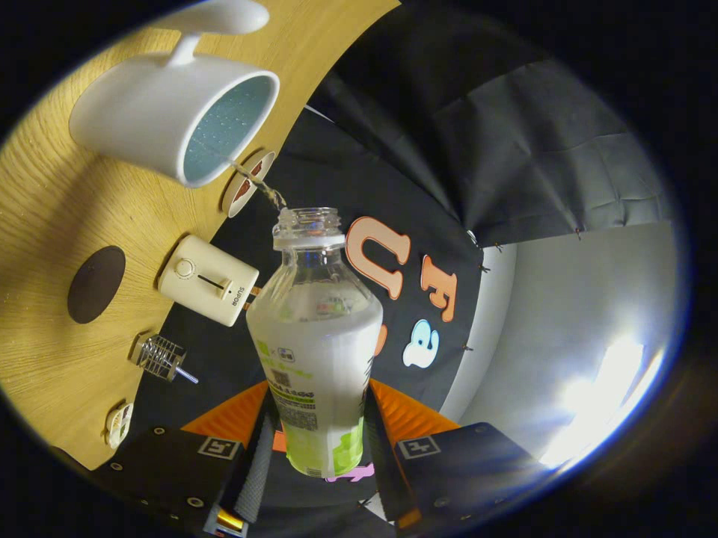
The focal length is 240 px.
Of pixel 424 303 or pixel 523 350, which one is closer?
pixel 424 303

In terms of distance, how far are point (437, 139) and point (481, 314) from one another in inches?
49.84

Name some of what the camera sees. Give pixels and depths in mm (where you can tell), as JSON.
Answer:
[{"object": "light wooden table", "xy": [38, 223]}, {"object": "white ceramic cup", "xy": [174, 112]}, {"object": "dark round coaster", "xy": [96, 284]}, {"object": "cream box-shaped appliance", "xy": [208, 279], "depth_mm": 318}, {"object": "clear plastic bottle", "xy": [315, 335]}]

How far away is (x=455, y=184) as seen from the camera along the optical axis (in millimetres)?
1100

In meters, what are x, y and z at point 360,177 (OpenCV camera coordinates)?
(0.015, -0.428, 0.940)

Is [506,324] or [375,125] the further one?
[506,324]

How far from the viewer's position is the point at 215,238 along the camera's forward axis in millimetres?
573

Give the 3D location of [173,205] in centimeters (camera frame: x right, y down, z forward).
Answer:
(-21.8, -9.3, 22.4)

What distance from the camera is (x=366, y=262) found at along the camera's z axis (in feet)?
2.824

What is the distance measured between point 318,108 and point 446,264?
3.398ft

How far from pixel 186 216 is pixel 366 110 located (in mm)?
897

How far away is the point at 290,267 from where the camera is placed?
0.096m

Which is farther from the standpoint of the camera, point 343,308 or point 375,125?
point 375,125

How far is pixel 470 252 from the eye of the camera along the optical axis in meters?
1.417

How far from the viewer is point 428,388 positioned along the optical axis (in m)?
0.986

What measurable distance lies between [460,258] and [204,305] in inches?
50.58

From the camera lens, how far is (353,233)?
0.856 meters

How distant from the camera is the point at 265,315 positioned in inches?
3.35
